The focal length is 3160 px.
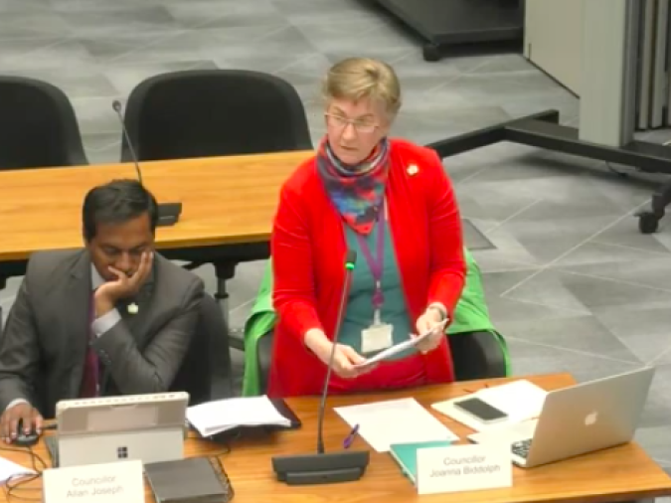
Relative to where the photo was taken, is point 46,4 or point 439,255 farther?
point 46,4

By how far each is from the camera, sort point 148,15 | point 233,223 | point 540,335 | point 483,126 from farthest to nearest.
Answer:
point 148,15 > point 483,126 > point 540,335 > point 233,223

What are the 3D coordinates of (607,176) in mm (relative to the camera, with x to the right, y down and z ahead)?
(1311, -361, 15209)

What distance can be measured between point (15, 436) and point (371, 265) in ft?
3.43

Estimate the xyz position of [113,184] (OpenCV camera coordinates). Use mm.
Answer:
(-544, -165, 7738)

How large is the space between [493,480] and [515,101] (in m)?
10.9

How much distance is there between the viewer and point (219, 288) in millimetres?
11176

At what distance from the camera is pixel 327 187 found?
7.54 meters

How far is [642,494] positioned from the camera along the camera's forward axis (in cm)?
674

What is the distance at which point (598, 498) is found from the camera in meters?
6.68

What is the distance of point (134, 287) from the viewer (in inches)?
306

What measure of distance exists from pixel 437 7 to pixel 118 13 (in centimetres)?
268

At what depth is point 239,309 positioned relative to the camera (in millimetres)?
12247

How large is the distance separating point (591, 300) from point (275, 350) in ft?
14.6

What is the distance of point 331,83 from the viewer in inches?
289

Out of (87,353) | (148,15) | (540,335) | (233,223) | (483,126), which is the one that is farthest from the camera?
(148,15)

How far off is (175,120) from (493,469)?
481cm

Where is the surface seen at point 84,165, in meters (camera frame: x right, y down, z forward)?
(-0.87, -0.30, 10.96)

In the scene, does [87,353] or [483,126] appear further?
[483,126]

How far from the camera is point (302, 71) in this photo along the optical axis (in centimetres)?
1875

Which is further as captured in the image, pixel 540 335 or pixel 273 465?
pixel 540 335

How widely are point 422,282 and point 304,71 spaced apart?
36.1 feet

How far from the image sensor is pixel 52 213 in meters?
9.77
